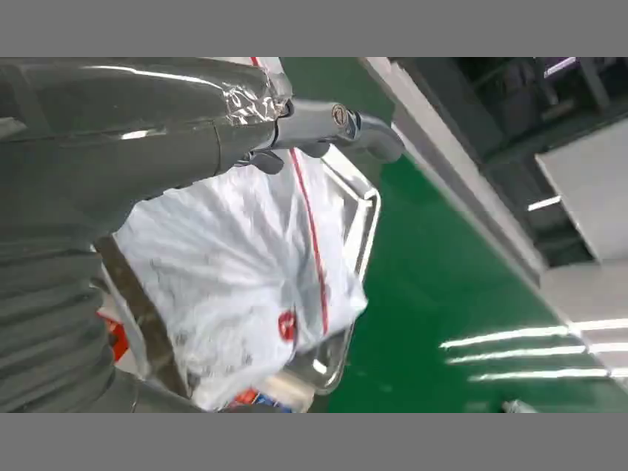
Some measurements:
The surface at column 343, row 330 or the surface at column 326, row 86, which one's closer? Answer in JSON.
{"answer": "surface at column 343, row 330"}
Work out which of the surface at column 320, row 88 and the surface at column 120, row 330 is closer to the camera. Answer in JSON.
{"answer": "surface at column 120, row 330"}
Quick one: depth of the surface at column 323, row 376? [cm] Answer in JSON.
{"answer_cm": 25.6}
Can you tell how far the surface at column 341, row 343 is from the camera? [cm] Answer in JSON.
{"answer_cm": 27.8}
